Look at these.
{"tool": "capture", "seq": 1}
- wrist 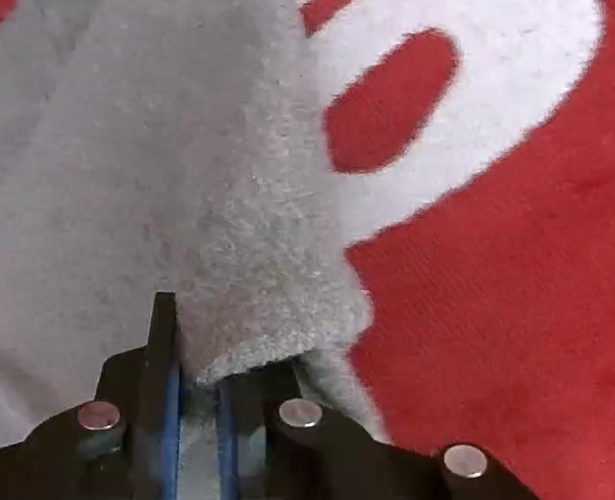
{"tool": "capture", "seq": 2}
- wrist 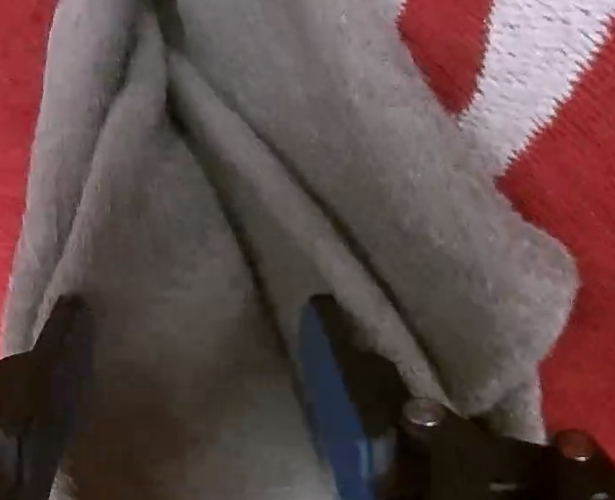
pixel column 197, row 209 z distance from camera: 5.2 in
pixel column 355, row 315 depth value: 4.4 in
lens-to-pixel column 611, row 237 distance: 3.5 in
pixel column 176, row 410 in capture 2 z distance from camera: 4.8 in
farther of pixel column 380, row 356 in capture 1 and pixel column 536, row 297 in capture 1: pixel column 380, row 356 in capture 1
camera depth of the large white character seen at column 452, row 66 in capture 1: 5.1 in
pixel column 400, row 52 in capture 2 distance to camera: 4.0 in
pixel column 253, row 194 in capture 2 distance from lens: 5.0 in
